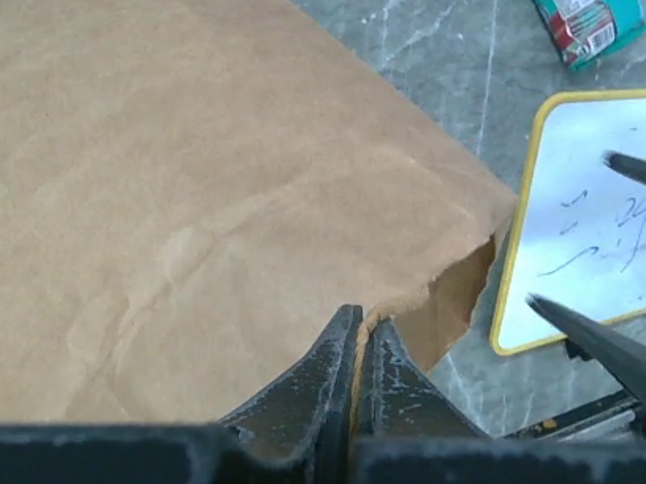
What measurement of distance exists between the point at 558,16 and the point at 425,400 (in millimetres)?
556

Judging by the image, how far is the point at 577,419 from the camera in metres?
0.540

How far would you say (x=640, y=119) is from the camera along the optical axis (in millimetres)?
425

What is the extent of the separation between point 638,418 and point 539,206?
0.278 meters

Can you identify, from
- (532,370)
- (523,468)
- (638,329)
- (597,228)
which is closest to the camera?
(523,468)

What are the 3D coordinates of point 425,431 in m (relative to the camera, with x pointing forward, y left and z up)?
(0.075, -0.013, -0.023)

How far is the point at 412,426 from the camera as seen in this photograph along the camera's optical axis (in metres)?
0.078

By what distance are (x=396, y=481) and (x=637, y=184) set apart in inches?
19.36

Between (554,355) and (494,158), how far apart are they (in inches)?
7.21

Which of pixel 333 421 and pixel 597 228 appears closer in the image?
pixel 333 421

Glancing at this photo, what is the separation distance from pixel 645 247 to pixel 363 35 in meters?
0.295

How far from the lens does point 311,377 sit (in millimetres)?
99

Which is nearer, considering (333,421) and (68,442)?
(68,442)

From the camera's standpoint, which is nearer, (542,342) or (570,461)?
(570,461)

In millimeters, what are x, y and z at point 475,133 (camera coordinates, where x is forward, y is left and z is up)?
(533, -134, 95)

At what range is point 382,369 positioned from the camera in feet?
0.329

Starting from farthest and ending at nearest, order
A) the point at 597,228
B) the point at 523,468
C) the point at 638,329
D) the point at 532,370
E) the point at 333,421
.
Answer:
the point at 638,329 → the point at 532,370 → the point at 597,228 → the point at 333,421 → the point at 523,468

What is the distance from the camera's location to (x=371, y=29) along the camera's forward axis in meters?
0.508

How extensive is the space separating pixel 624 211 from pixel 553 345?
139mm

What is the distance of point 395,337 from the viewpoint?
11.9cm

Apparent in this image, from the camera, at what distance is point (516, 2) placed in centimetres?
56.6

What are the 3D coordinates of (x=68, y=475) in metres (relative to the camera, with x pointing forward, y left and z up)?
(0.035, 0.014, -0.013)

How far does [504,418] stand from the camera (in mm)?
507
